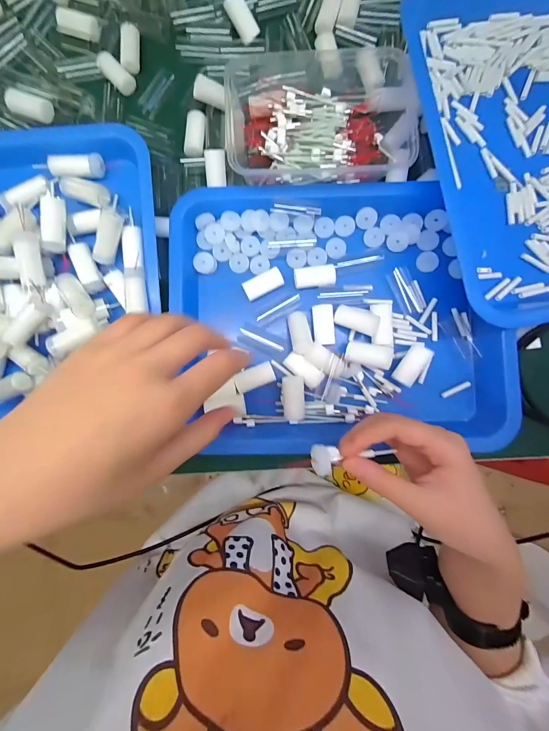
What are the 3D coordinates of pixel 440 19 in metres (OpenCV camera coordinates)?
(0.163, -0.344, 0.287)

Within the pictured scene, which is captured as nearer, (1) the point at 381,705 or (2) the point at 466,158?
(1) the point at 381,705

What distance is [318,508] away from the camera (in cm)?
41.8

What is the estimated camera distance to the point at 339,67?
1.035ft

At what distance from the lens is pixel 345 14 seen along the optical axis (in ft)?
1.019

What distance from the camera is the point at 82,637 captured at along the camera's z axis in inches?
10.00

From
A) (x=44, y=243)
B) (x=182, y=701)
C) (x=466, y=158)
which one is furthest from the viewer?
(x=466, y=158)

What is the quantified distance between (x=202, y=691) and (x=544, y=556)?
1297 millimetres

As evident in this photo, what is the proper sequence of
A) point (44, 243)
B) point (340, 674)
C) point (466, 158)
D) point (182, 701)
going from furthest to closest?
1. point (466, 158)
2. point (44, 243)
3. point (340, 674)
4. point (182, 701)

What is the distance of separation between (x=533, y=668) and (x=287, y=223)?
44.9 cm

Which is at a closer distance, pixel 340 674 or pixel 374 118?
pixel 340 674

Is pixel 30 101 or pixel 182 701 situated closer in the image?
pixel 182 701

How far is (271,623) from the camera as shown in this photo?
26.7 cm

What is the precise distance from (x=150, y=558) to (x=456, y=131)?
0.569m

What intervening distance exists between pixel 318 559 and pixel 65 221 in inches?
16.57

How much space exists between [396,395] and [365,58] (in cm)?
36.5

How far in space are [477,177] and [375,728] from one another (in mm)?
426

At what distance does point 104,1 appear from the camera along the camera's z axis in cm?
29.5

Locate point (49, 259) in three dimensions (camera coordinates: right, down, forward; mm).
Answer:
(-230, -110, 291)

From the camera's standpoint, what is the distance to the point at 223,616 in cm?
25.7

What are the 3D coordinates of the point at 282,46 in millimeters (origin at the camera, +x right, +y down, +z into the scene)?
(8, -353, 310)

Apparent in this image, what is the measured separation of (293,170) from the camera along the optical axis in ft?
0.953

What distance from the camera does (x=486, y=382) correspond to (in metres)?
0.321
